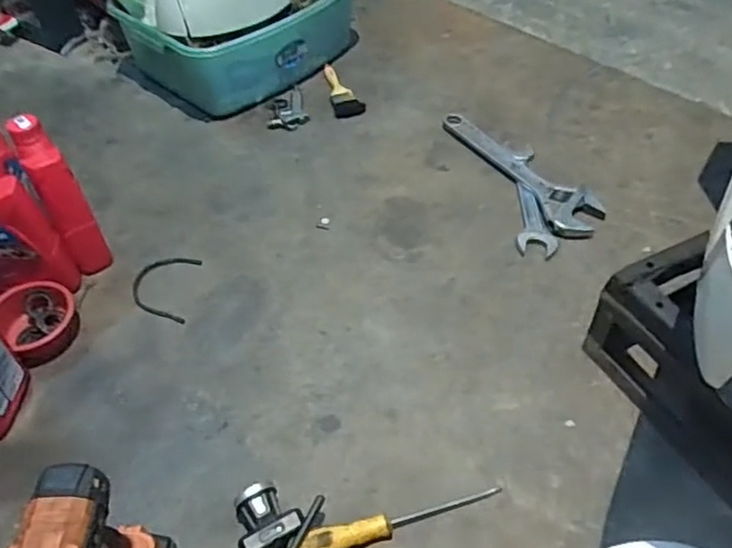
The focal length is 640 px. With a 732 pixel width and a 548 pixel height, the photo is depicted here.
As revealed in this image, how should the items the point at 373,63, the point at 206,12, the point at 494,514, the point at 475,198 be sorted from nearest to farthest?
the point at 494,514 < the point at 475,198 < the point at 206,12 < the point at 373,63

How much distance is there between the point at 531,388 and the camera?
2.815 ft

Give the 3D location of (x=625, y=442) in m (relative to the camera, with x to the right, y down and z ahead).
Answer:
(0.327, 0.213, 0.804)

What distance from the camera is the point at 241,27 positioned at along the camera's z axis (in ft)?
4.249

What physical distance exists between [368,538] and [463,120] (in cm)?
83.4

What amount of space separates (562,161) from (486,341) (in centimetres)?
46.5

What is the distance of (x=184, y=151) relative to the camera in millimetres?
1241

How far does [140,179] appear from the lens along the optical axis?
1.192 meters

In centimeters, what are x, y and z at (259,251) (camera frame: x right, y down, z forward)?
(-17.4, -3.6, 104.1)

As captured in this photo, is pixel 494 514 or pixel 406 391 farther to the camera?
pixel 406 391

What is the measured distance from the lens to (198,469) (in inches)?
30.49

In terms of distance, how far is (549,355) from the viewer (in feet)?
2.931

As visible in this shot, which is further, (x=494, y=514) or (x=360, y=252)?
(x=360, y=252)

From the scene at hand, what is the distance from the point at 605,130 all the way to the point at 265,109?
26.87 inches

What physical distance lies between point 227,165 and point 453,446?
685mm

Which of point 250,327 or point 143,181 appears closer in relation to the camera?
point 250,327

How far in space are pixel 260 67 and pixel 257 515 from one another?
88.1 centimetres

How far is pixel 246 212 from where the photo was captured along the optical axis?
1.110m

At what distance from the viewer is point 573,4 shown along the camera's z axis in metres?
1.712

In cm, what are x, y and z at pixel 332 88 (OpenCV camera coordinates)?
(-7.2, -39.5, 135.5)

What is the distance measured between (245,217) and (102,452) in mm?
465

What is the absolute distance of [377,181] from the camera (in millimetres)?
1161

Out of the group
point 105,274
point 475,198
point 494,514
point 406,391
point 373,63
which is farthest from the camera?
point 373,63
